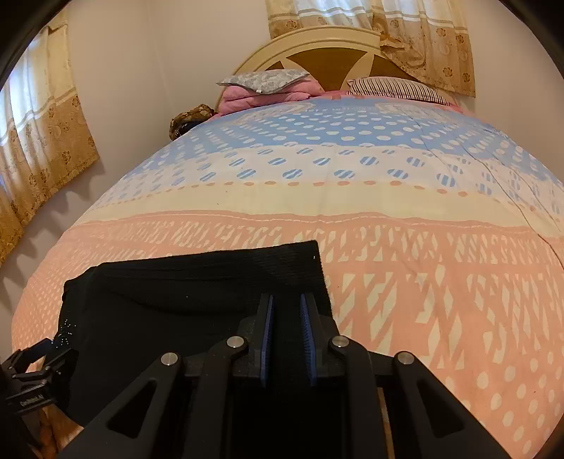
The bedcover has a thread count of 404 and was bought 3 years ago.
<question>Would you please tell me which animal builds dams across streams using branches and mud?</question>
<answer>Beavers build dams across streams using branches and mud.</answer>
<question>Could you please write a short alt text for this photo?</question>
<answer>A robot gripper reaches towards a piece of black fabric at the edge of a bed in a bedroom with patterned curtains.</answer>
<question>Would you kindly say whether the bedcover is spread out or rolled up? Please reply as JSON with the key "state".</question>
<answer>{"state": "spread out"}</answer>
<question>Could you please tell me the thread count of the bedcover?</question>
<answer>The bedcover has a thread count of 404.</answer>
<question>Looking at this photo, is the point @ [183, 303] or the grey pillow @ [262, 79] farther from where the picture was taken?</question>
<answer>The grey pillow is further away.</answer>
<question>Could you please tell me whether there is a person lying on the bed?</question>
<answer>No, nobody is lying on the bed.</answer>
